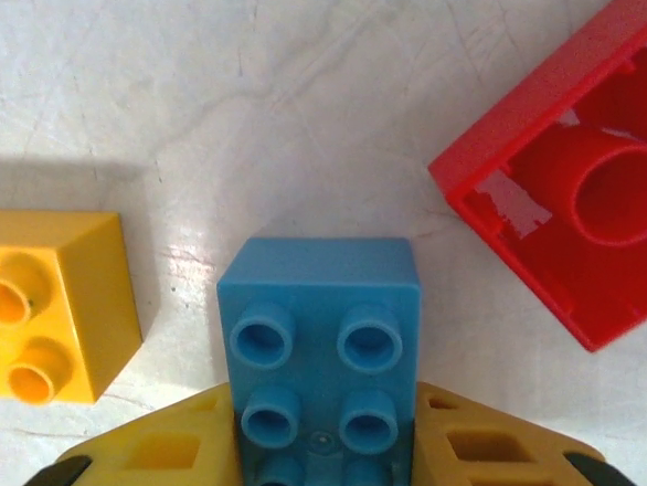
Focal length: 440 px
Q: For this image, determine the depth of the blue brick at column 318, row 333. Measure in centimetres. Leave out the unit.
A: 6.8
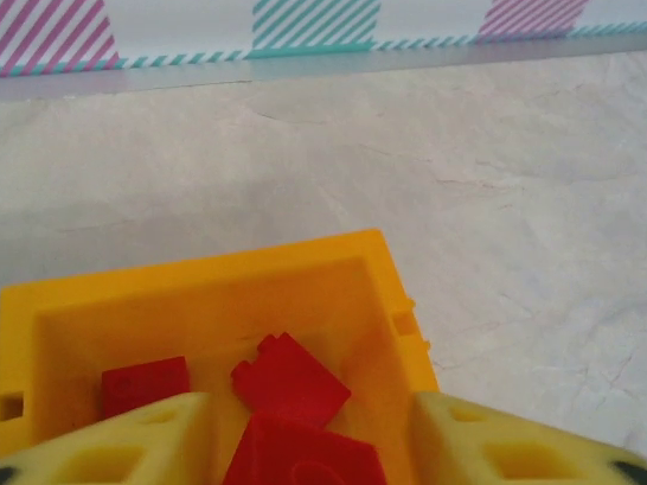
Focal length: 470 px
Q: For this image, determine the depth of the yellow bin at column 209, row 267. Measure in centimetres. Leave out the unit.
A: 14.5
